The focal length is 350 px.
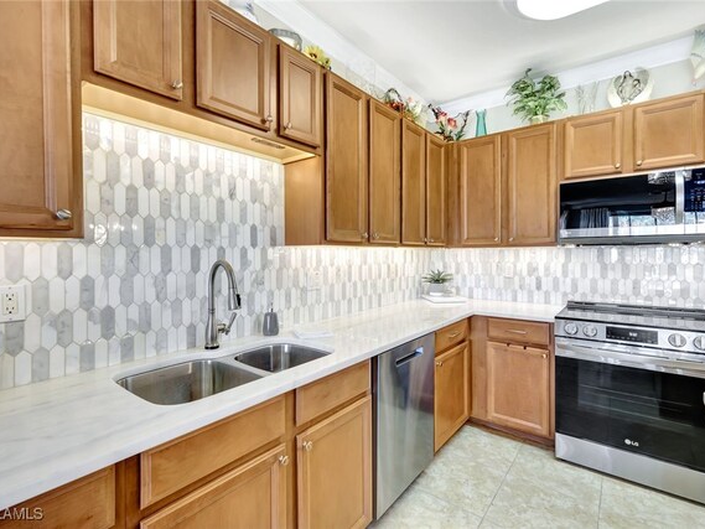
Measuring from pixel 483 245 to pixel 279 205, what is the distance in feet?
6.20

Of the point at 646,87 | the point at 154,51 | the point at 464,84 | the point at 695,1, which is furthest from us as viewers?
the point at 464,84

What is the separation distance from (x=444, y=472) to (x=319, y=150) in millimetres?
2127

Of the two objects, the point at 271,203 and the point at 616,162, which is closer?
the point at 271,203

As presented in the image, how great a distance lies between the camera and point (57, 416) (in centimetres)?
100

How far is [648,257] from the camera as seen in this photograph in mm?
2675

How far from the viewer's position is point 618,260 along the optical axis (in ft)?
9.15

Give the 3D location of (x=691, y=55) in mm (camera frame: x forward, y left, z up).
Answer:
(2452, -2360, 1455)

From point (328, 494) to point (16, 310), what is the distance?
135 centimetres

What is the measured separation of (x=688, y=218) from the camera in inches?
88.9

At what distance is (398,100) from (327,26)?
681mm

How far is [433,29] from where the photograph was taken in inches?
95.6

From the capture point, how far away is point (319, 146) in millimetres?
1927

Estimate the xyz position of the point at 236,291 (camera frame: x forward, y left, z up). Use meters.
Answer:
(1.56, 0.51, -0.12)

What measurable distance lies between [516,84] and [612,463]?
114 inches

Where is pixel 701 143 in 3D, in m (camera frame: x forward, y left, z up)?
(2.26, -2.24, 0.78)

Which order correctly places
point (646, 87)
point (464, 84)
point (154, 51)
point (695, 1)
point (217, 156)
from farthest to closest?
point (464, 84) > point (646, 87) > point (695, 1) > point (217, 156) > point (154, 51)

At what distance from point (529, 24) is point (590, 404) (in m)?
2.54

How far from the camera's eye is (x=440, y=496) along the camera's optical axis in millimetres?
2052

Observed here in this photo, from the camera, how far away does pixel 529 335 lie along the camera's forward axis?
8.40 ft

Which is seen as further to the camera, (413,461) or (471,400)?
(471,400)

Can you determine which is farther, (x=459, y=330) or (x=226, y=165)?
(x=459, y=330)

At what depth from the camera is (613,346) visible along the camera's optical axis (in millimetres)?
2202
